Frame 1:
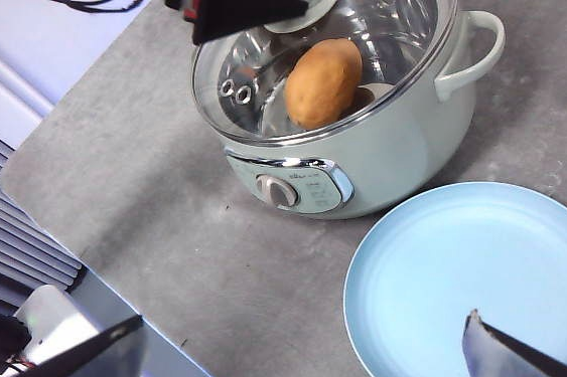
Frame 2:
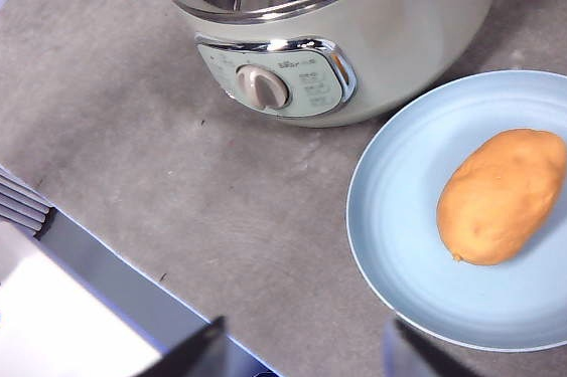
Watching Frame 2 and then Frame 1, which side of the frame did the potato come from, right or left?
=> Right
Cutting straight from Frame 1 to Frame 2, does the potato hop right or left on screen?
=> Right
